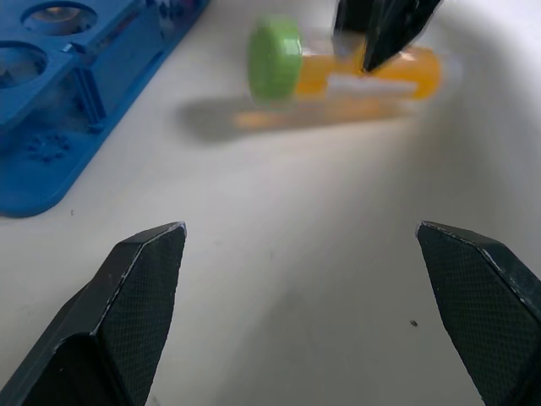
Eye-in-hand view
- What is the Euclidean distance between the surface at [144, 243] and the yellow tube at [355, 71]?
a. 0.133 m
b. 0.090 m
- a.
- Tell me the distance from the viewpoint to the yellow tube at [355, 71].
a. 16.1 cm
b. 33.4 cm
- a.
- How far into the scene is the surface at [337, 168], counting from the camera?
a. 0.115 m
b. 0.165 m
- b.
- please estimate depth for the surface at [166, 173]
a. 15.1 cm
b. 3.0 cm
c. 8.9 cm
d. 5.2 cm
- a.
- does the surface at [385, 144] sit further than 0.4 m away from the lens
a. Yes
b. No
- b.
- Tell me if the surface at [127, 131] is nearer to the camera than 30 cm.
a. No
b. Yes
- b.
